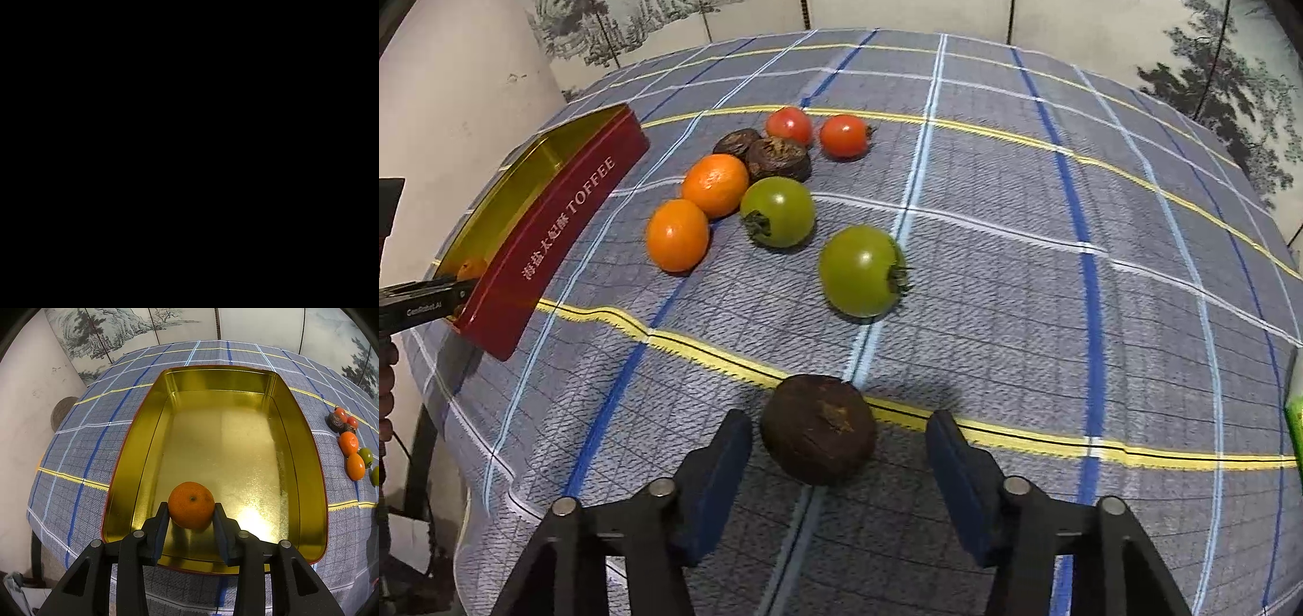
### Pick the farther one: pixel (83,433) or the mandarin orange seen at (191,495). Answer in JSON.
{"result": "pixel (83,433)"}

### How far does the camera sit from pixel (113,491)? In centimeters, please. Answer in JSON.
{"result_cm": 10.8}

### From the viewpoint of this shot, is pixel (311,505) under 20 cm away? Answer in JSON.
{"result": true}

